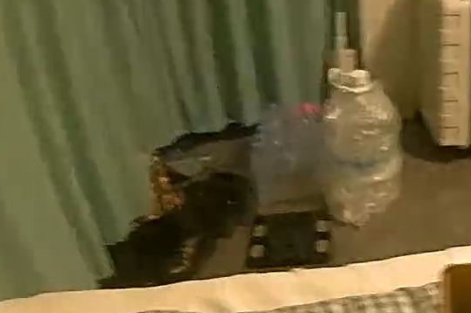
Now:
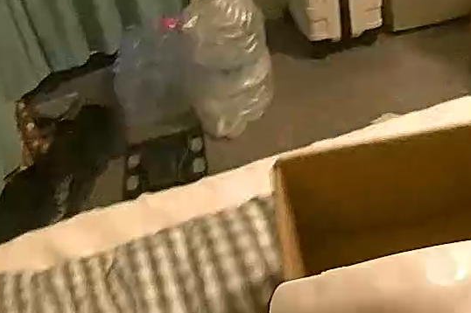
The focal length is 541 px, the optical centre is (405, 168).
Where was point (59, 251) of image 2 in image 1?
[219, 302]
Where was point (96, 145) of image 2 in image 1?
[227, 211]
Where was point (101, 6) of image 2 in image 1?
[243, 81]
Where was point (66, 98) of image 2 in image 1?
[199, 160]
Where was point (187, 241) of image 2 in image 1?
out of view
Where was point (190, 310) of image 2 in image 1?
out of view
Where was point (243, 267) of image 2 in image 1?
out of view
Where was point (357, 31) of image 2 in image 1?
out of view
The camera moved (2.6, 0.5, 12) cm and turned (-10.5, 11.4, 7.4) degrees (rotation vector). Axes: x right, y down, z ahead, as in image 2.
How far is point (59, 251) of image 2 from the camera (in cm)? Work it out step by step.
In image 1: (219, 302)
Lens distortion: too large to triangulate
Depth by eye ≈ 48.7 cm
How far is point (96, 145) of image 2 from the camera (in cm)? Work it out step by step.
In image 1: (227, 211)
Lens distortion: too large to triangulate
Depth by eye ≈ 147.9 cm
